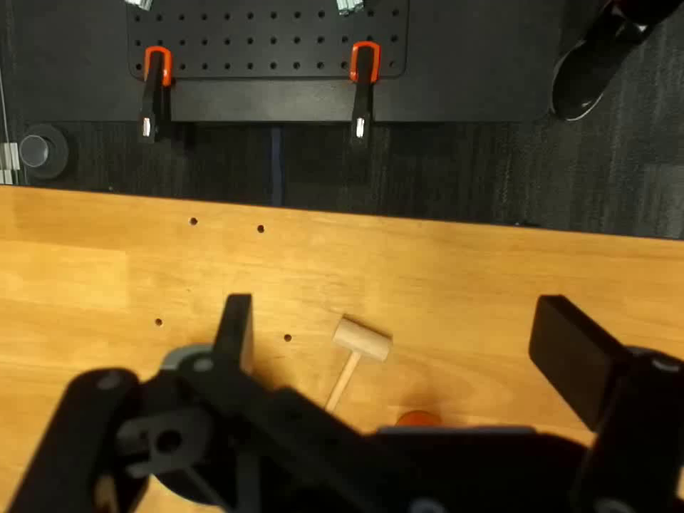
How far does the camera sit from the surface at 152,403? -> 107 mm.
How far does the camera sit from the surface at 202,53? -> 565 mm.
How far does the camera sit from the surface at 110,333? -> 633 mm.
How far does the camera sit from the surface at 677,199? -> 1259 mm.
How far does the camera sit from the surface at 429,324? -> 596 mm.
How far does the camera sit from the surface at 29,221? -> 617 mm.
